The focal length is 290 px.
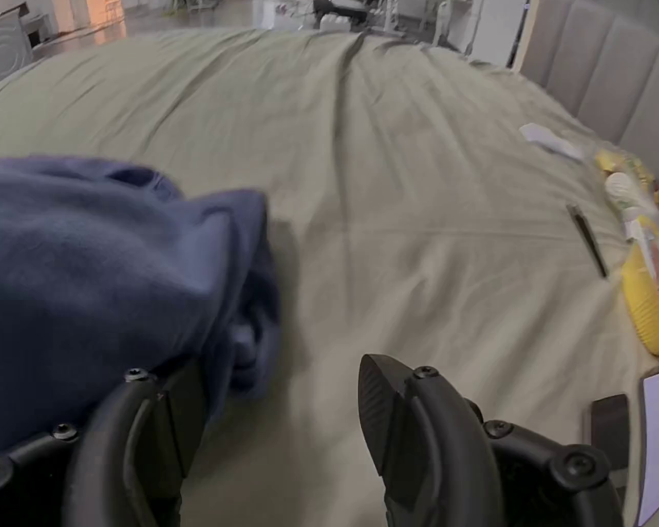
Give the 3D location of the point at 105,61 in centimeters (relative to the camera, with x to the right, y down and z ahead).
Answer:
(-50.3, -46.3, 41.7)

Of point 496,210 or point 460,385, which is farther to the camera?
point 496,210

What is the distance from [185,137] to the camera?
25.4 centimetres

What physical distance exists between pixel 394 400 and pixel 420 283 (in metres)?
0.12

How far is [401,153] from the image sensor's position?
0.929 feet

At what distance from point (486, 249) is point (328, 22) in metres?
3.26

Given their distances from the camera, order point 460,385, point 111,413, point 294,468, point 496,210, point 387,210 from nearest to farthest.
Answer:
point 111,413 → point 294,468 → point 460,385 → point 387,210 → point 496,210

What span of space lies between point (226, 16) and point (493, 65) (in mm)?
4344

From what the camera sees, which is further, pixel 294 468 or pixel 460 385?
pixel 460 385

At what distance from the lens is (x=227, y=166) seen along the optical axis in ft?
0.77

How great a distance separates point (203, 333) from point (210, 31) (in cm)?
83.0

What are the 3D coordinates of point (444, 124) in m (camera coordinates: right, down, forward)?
(0.158, -0.178, 0.341)

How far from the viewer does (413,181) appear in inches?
10.16

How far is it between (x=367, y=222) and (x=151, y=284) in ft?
0.53

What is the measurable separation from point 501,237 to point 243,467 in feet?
0.84

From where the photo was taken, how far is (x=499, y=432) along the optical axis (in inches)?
2.64

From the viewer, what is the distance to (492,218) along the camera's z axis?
247mm

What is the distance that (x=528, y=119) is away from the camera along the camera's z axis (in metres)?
0.42

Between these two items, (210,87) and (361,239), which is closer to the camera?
(361,239)

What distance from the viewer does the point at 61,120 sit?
258mm

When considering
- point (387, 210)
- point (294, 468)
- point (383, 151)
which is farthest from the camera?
point (383, 151)

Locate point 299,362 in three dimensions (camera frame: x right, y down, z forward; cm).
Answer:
(-1.5, 5.5, 15.5)

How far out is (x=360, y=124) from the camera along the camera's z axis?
1.003 ft
